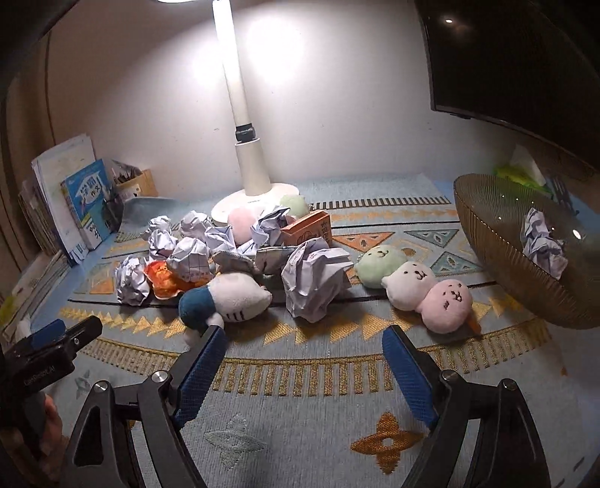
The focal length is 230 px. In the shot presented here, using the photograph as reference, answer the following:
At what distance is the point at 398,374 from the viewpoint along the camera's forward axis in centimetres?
8.9

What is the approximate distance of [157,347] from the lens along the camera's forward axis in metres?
0.182

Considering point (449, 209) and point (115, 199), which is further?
point (115, 199)

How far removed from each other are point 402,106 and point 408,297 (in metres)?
0.381

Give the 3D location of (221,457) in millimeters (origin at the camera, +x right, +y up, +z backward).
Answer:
(-53, -125, -106)

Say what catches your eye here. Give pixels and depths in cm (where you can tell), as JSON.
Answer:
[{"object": "amber glass bowl", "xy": [499, 233]}, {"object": "small orange box", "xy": [308, 229], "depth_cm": 23.8}, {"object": "orange wrapper", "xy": [165, 280], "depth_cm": 20.5}, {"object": "white-and-blue plush", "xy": [229, 297], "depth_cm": 17.4}, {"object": "dark monitor", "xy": [518, 60]}, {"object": "patterned mat", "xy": [300, 413], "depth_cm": 12.9}]

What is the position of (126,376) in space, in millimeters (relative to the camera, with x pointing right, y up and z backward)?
(-168, -106, -154)

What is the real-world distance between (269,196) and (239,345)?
10.85 inches

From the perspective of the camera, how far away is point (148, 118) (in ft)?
1.168

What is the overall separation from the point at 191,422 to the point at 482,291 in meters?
0.281

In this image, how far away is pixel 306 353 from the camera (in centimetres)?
16.7

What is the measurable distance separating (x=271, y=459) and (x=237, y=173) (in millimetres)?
476

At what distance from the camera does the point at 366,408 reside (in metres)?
0.125

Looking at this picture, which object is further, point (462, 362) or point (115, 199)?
point (115, 199)

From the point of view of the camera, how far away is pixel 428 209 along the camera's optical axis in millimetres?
313

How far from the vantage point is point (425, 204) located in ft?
1.075

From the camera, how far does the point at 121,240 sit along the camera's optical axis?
16.04 inches

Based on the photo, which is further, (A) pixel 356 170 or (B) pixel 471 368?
(A) pixel 356 170
